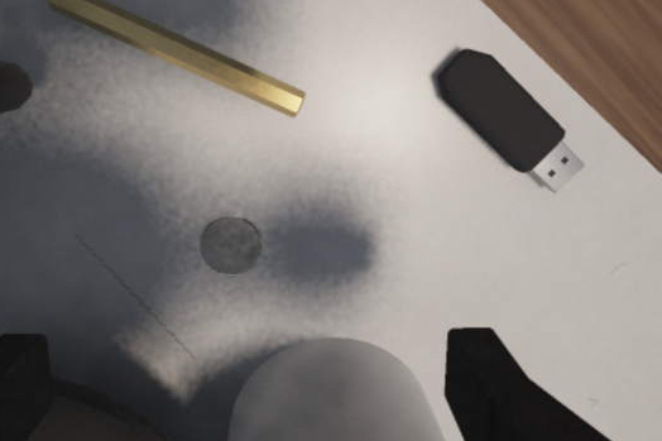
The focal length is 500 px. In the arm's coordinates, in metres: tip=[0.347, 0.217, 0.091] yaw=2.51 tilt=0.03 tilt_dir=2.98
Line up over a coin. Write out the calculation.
Coin: at (230, 244)
Spot straight below the gripper: (261, 259)
Error right in the picture ≈ -0.010 m
Error up in the picture ≈ 0.007 m
Picture right, in the arm's axes = (cos(yaw), sin(yaw)) = (cos(2.51), sin(2.51)) = (-0.807, 0.590)
Picture up, in the arm's axes = (-sin(yaw), cos(yaw)) = (-0.590, -0.807)
Move = error right × picture right + error up × picture up = -0.010 × (-0.807, 0.590) + 0.007 × (-0.590, -0.807) = (0.004, -0.012) m
Target = tip + move = (0.347, 0.217) + (0.004, -0.012) = (0.351, 0.205) m
Length of the move = √(0.004² + (-0.012)²) = 0.013 m
Lined up to begin with (within 0.02 m)? 0.013 < 0.02, so yes
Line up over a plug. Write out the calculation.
Plug: at (508, 118)
Spot straight below the gripper: (261, 259)
Error right in the picture ≈ 0.071 m
Error up in the picture ≈ 0.045 m
Picture right, in the arm's axes = (cos(yaw), sin(yaw)) = (cos(2.51), sin(2.51)) = (-0.807, 0.590)
Picture up, in the arm's axes = (-sin(yaw), cos(yaw)) = (-0.590, -0.807)
Move = error right × picture right + error up × picture up = 0.071 × (-0.807, 0.590) + 0.045 × (-0.590, -0.807) = (-0.084, 0.006) m
Target = tip + move = (0.347, 0.217) + (-0.084, 0.006) = (0.263, 0.223) m
Length of the move = √((-0.084)² + 0.006²) = 0.084 m
Lined up to begin with (within 0.02 m)? 0.084 ≥ 0.02, so no
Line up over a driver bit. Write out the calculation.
Driver bit: at (174, 48)
Spot straight below the gripper: (261, 259)
Error right in the picture ≈ -0.021 m
Error up in the picture ≈ 0.065 m
Picture right, in the arm's axes = (cos(yaw), sin(yaw)) = (cos(2.51), sin(2.51)) = (-0.807, 0.590)
Picture up, in the arm's axes = (-sin(yaw), cos(yaw)) = (-0.590, -0.807)
Move = error right × picture right + error up × picture up = -0.021 × (-0.807, 0.590) + 0.065 × (-0.590, -0.807) = (-0.021, -0.065) m
Target = tip + move = (0.347, 0.217) + (-0.021, -0.065) = (0.326, 0.152) m
Length of the move = √((-0.021)² + (-0.065)²) = 0.068 m
Lined up to begin with (within 0.02 m)? 0.068 ≥ 0.02, so no
